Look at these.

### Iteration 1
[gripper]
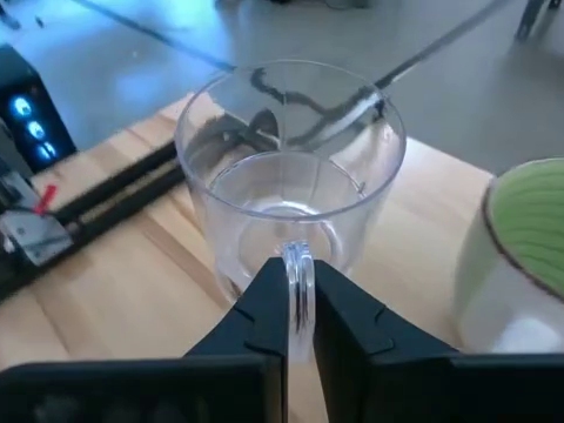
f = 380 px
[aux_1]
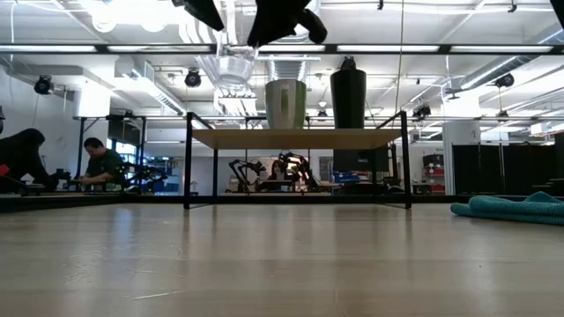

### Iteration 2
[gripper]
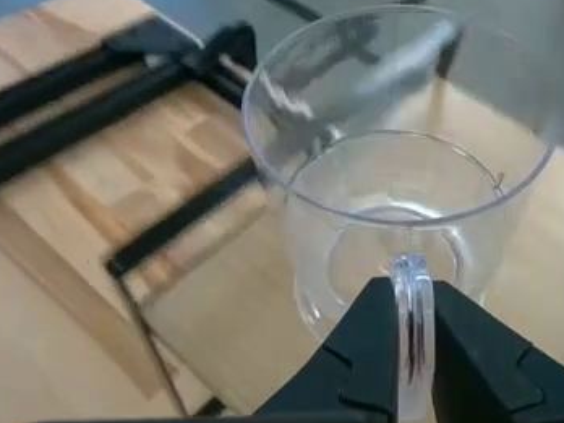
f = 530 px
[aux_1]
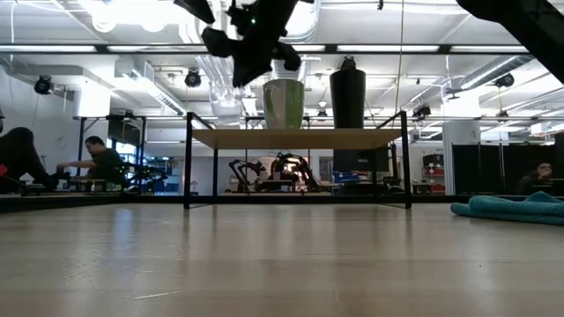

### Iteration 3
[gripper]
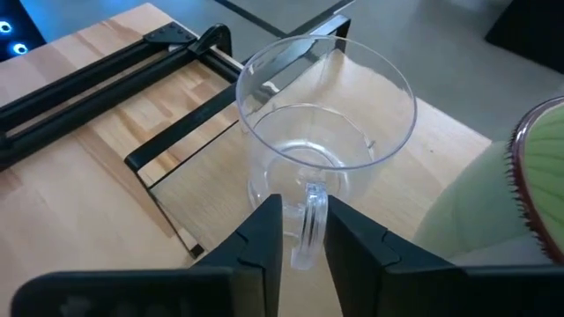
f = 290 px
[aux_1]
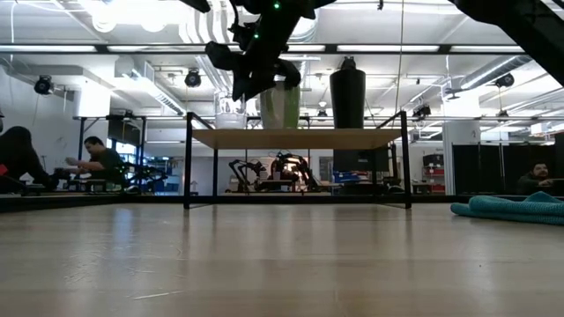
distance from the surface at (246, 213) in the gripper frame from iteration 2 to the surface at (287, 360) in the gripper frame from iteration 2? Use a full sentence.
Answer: The straight-line distance between the surface at (246, 213) in the gripper frame from iteration 2 and the surface at (287, 360) in the gripper frame from iteration 2 is 6.8 cm.
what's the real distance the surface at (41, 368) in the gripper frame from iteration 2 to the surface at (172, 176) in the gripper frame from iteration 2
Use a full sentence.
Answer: A string stretched from the surface at (41, 368) in the gripper frame from iteration 2 to the surface at (172, 176) in the gripper frame from iteration 2 would measure 16.6 cm.
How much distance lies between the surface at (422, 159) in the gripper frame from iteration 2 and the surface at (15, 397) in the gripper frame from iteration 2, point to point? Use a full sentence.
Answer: The actual distance between the surface at (422, 159) in the gripper frame from iteration 2 and the surface at (15, 397) in the gripper frame from iteration 2 is close to 28.6 cm.
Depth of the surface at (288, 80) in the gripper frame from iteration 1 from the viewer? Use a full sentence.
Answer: The camera depth at the surface at (288, 80) in the gripper frame from iteration 1 is 15.9 cm.
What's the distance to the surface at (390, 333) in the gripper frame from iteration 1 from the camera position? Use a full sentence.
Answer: The distance between the camera and the surface at (390, 333) in the gripper frame from iteration 1 comes out to 6.6 cm.
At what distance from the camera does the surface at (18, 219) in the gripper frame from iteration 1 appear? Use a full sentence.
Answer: The distance between the camera and the surface at (18, 219) in the gripper frame from iteration 1 comes out to 48.0 cm.
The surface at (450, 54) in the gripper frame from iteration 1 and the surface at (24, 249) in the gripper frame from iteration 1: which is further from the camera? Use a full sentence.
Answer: Of the surface at (450, 54) in the gripper frame from iteration 1 and the surface at (24, 249) in the gripper frame from iteration 1, the one with the larger depth is the surface at (450, 54) in the gripper frame from iteration 1.
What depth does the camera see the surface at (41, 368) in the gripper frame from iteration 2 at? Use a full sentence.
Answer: The distance between the camera and the surface at (41, 368) in the gripper frame from iteration 2 comes out to 34.5 cm.
